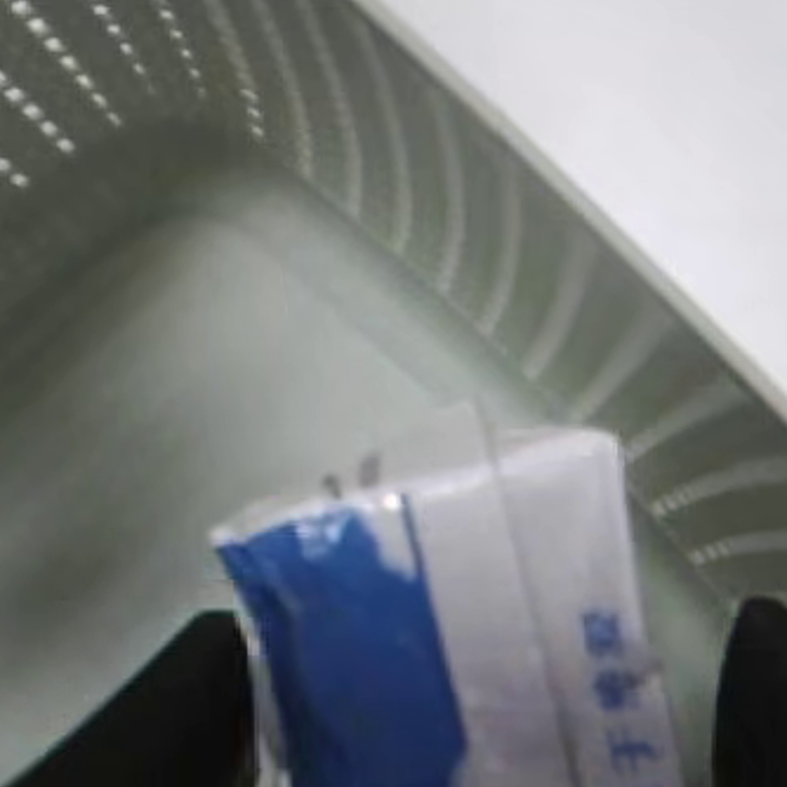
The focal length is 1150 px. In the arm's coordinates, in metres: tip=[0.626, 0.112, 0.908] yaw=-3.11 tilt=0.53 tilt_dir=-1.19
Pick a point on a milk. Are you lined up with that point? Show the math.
Milk: pixel (382, 717)
Where the gripper would land: (491, 703)
Error right in the image: about -0.007 m
Error up in the image: about 0.000 m
Image right, in the arm's axes = (cos(yaw), sin(yaw)) = (cos(-3.11), sin(-3.11)) = (-1.000, -0.032)
Image up, in the arm's axes = (-sin(yaw), cos(yaw)) = (0.032, -1.000)
Move = error right * image right + error up * image up = -0.007 * (-1.000, -0.032) + 0.000 * (0.032, -1.000) = (0.007, 0.000) m
Goal = tip + move = (0.626, 0.112) + (0.007, 0.000) = (0.633, 0.112) m
Length of the move = sqrt(0.007^2 + 0.000^2) = 0.007 m
Lined up (within 0.02 m)? 0.007 < 0.02, so yes
